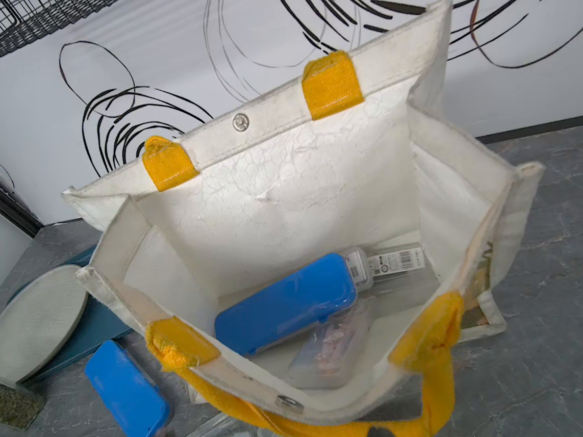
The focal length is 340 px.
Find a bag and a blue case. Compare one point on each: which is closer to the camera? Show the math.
Bag: pixel (296, 199), depth ≈ 29.7 cm
Blue case: pixel (285, 304), depth ≈ 33.2 cm
Compare the depths: 29.7 < 33.2
Answer: bag
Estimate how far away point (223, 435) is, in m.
0.34
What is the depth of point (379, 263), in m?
0.36
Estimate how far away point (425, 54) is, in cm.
21.8
